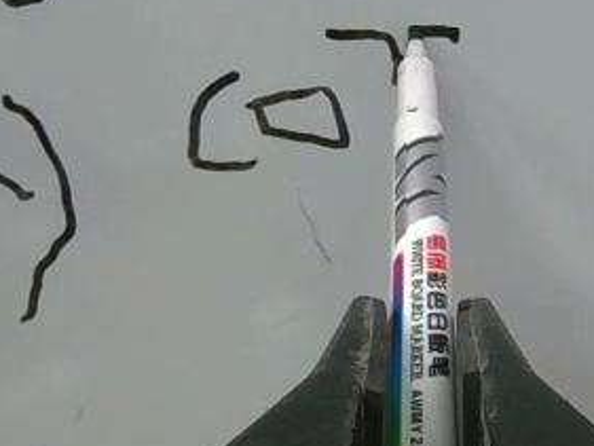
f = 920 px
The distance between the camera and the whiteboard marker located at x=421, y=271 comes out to 0.140 meters.
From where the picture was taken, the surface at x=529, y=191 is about 0.217 meters away.
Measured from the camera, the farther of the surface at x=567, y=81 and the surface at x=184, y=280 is the surface at x=184, y=280.
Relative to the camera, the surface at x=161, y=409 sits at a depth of 0.259 meters.
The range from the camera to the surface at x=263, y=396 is 0.253 meters.
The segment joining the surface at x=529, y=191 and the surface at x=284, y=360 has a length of 0.080 meters.
